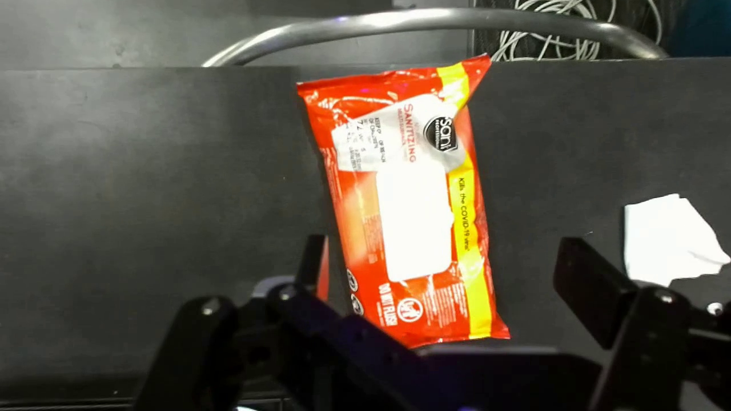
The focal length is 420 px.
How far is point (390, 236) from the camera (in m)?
0.375
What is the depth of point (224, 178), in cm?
38.7
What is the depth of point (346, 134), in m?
0.353
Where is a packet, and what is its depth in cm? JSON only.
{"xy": [389, 117], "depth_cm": 35.3}
